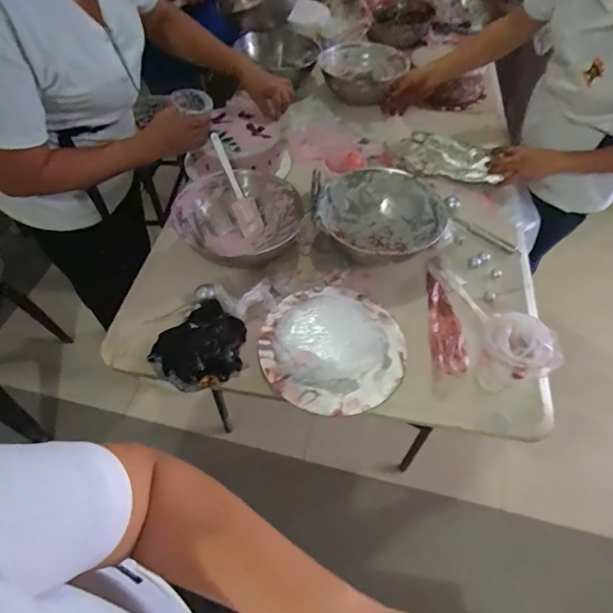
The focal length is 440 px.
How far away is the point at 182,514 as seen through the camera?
1.159 ft

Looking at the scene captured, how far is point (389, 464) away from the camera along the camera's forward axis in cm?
136.6

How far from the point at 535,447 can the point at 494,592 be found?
16.71 inches

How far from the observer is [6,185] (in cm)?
73.2

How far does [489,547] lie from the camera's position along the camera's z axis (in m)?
1.299

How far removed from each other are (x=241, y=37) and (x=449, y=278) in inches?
33.83

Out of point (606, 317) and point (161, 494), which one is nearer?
point (161, 494)

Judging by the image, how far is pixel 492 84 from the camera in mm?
1244

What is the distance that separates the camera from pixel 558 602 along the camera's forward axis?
120.5cm

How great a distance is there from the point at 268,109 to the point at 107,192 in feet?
1.440

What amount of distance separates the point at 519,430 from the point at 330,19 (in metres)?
1.338

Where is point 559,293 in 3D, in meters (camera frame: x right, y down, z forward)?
(0.893, -0.047, 1.567)

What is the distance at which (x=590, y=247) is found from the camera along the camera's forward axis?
1753 mm

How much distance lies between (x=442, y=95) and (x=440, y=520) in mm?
1221

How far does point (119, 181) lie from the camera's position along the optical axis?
2.879 ft

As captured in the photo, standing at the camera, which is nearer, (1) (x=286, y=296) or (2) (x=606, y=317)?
(1) (x=286, y=296)

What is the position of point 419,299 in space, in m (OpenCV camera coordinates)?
(0.207, -0.013, 0.817)

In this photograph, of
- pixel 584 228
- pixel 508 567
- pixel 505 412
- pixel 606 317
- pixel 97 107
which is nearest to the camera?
pixel 505 412

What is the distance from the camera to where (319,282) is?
0.844m

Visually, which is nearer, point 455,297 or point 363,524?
point 455,297

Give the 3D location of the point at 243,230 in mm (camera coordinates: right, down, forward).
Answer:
(-131, -158, 919)

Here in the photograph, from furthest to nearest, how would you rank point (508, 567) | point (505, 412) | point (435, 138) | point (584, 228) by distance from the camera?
1. point (584, 228)
2. point (508, 567)
3. point (435, 138)
4. point (505, 412)

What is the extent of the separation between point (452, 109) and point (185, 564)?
4.013 ft
